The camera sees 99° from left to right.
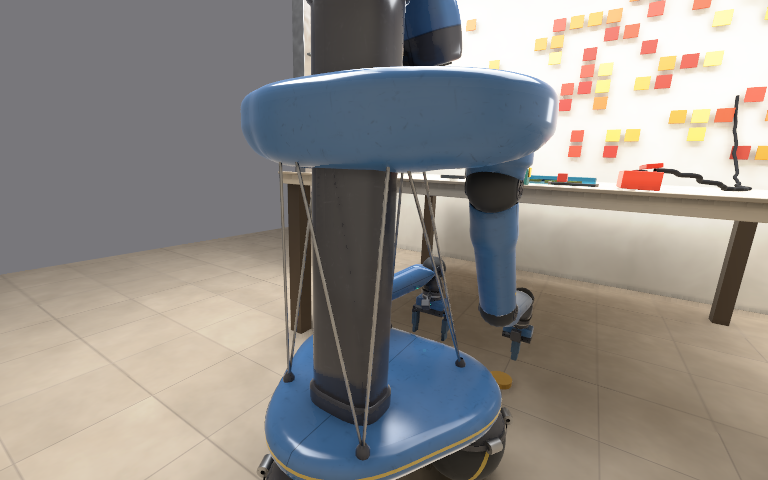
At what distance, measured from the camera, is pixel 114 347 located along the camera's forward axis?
1.386m

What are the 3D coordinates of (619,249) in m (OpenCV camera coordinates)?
(1.658, 0.067, 2.334)

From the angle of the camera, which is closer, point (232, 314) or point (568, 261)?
point (232, 314)

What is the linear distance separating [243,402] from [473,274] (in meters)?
1.879

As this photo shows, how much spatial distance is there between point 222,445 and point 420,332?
0.940 metres

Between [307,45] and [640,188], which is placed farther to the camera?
[307,45]

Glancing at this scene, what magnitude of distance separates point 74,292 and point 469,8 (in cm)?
332.4

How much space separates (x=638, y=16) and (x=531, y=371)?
2.309 m

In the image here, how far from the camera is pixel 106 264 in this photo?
245.1cm

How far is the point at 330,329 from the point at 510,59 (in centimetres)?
262.8

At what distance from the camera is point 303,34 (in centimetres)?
204.2

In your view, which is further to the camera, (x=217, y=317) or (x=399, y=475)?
(x=217, y=317)

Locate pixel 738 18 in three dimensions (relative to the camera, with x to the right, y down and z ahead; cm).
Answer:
(199.6, -124.7, 186.6)

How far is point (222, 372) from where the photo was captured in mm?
1249

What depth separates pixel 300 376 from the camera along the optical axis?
81.1 cm

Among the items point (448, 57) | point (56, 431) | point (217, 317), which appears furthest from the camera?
point (217, 317)

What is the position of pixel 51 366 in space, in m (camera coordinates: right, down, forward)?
(-1.249, 0.475, 1.245)

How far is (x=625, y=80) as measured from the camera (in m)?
2.169

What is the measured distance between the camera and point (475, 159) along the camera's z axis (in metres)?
0.485

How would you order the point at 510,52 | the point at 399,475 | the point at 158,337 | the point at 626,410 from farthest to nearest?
the point at 510,52 → the point at 158,337 → the point at 626,410 → the point at 399,475

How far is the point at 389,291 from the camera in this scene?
2.153ft

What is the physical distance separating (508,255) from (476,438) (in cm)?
39.2

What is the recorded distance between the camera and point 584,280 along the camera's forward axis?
8.137 ft
